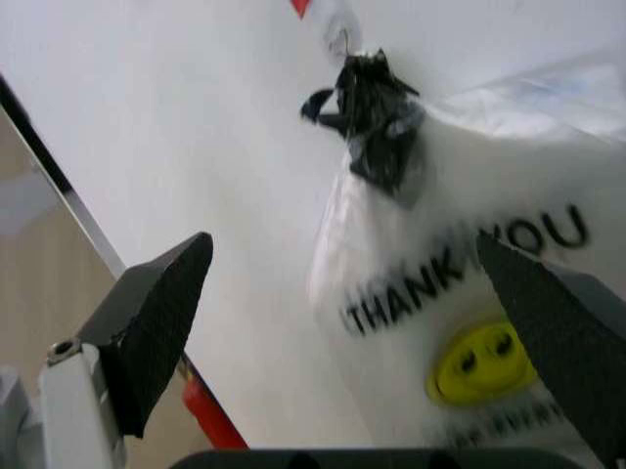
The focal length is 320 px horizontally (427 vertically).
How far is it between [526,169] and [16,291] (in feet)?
6.91

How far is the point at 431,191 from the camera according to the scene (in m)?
0.29

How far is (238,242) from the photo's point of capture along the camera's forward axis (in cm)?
54.2

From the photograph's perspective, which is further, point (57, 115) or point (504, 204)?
point (57, 115)

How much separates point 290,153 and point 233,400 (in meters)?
0.62

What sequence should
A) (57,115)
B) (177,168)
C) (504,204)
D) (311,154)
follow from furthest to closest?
(57,115), (177,168), (311,154), (504,204)

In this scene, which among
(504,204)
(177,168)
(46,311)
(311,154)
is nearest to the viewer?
(504,204)

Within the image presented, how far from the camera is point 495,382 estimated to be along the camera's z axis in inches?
12.12

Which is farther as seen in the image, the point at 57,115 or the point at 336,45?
the point at 57,115

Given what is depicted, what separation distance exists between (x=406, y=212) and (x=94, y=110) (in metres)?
0.62

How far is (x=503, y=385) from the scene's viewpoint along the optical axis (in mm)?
305

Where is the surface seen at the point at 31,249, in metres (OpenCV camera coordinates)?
(-1.442, 0.045, 1.652)

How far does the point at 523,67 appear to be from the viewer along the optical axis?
9.57 inches

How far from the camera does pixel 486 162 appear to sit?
255mm

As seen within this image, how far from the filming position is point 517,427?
0.31 m

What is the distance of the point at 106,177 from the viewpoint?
0.71 metres

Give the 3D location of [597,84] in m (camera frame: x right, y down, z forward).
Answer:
(0.192, -0.077, 0.209)

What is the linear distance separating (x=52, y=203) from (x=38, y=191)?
0.244 feet

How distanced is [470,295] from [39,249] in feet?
6.86

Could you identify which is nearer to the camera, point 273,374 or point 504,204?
point 504,204

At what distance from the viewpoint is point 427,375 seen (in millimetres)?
332

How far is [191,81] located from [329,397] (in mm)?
451

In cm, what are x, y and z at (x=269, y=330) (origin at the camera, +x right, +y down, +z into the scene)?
(-7.2, 13.0, 59.6)
